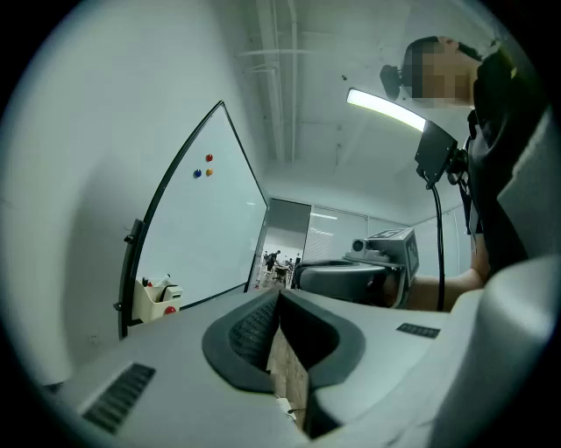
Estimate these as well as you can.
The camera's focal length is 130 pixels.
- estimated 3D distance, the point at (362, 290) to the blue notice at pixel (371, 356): Blue notice not found
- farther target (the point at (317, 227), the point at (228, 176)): The point at (317, 227)
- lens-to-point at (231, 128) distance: 54.7 cm
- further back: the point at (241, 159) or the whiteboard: The point at (241, 159)
